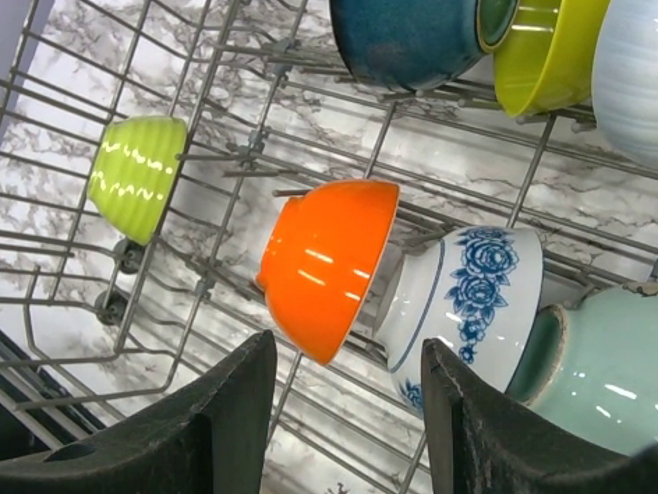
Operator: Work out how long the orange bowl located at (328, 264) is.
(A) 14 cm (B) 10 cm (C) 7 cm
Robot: (B) 10 cm
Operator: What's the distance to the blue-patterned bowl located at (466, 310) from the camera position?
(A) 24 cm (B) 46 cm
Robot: (A) 24 cm
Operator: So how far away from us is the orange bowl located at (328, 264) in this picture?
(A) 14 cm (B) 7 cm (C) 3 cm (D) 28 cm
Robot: (D) 28 cm
